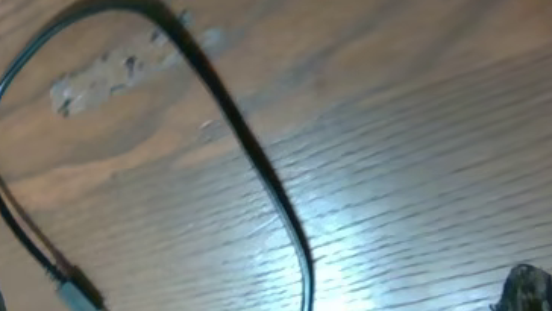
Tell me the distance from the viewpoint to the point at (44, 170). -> roughly 21.6 cm
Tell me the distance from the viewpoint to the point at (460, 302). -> roughly 18.9 cm
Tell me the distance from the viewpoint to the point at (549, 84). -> roughly 15.8 cm
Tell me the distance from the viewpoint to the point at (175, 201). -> roughly 20.5 cm
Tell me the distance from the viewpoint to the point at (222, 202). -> roughly 19.9 cm
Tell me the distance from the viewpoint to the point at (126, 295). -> roughly 22.8 cm
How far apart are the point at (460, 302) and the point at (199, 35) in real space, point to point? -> roughly 13.9 cm
